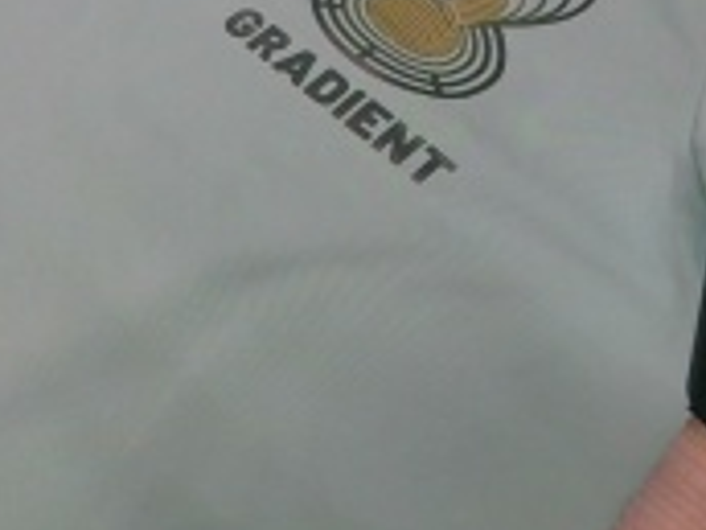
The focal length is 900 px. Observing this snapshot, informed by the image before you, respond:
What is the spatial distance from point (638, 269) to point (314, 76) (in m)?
0.085

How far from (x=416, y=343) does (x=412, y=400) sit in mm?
12

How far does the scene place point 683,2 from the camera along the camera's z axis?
0.794ft

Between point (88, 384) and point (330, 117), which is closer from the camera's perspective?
point (88, 384)

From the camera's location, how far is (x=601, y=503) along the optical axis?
17.7cm

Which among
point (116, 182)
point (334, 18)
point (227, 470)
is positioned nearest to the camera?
point (227, 470)

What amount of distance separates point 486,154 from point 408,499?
0.269ft

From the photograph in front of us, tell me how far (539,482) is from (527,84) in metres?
0.096

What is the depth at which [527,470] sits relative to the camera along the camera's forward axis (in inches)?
6.98

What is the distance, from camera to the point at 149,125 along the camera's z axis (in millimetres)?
200

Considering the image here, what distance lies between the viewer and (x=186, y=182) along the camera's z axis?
194 millimetres

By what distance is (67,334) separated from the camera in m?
0.175

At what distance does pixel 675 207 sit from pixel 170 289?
0.115 meters

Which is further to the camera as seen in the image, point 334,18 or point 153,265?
point 334,18

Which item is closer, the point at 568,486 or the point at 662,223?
the point at 568,486

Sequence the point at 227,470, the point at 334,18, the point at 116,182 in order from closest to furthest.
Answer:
the point at 227,470 → the point at 116,182 → the point at 334,18

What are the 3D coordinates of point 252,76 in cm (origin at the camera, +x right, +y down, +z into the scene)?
(-2.4, -4.5, 21.1)

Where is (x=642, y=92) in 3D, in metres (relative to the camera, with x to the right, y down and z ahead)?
(0.070, -0.043, 0.226)

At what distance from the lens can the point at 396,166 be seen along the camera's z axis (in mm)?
205

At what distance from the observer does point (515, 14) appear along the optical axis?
0.761 feet

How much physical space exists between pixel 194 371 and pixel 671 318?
0.100 m

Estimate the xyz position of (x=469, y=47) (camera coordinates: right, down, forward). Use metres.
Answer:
(0.029, -0.055, 0.225)

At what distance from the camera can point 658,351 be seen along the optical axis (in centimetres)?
19.5
